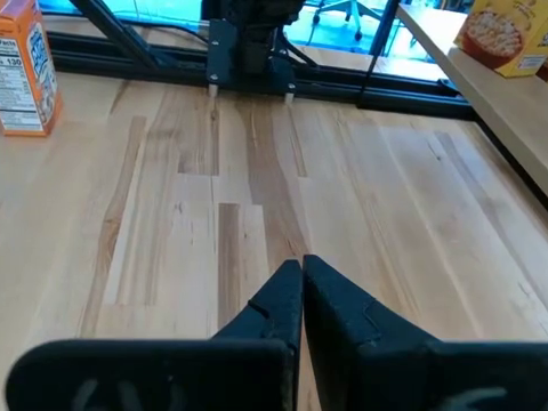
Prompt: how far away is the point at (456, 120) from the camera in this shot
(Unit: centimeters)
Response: 58.8

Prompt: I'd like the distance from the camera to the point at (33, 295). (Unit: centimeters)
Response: 27.3

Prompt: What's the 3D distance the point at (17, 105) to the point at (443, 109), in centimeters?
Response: 56.7

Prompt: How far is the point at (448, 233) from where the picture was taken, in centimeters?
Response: 40.3

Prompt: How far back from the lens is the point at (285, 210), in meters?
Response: 0.383

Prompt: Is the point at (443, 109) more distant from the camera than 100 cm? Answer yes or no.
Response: No

